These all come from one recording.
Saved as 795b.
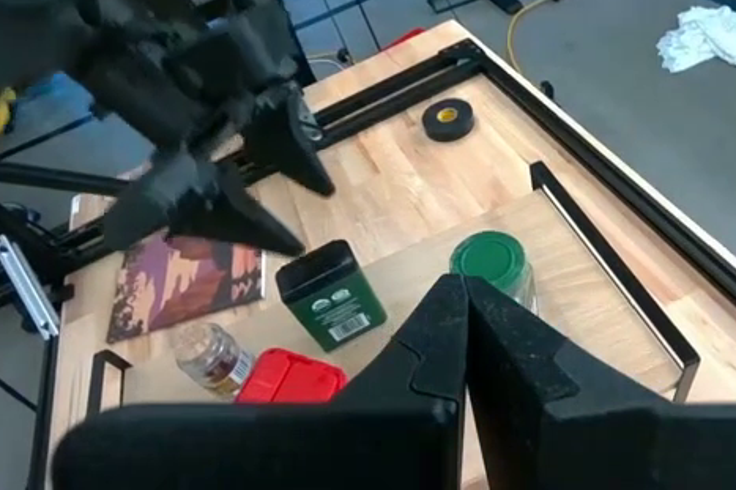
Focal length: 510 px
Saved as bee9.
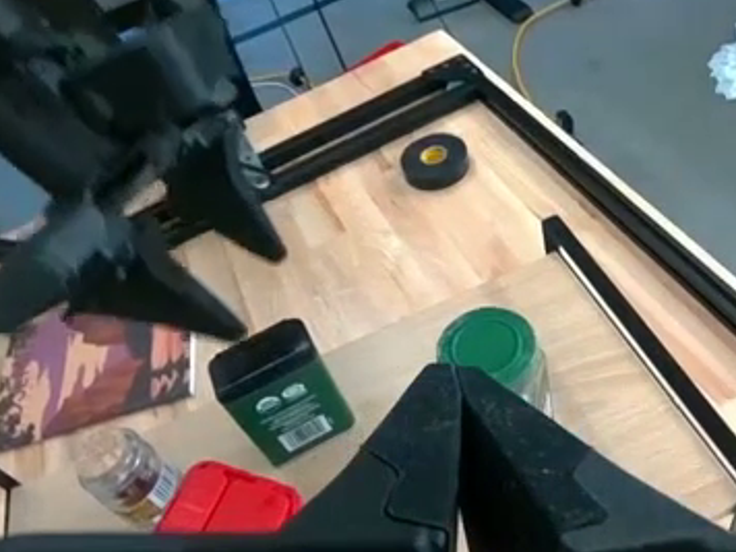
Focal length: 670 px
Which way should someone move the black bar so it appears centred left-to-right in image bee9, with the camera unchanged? left
